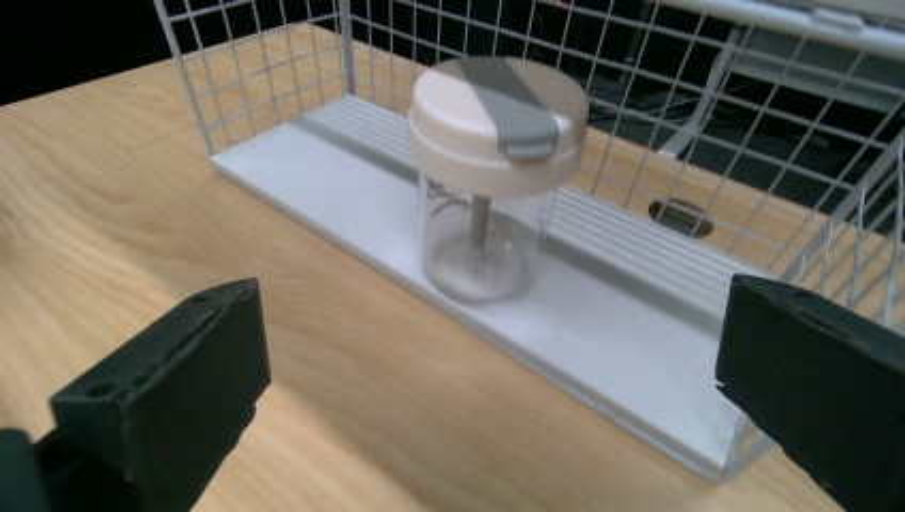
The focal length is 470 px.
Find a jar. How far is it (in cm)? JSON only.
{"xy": [498, 116], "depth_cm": 18.7}
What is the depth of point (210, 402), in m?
0.066
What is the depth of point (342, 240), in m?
0.303
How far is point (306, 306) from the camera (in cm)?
27.9
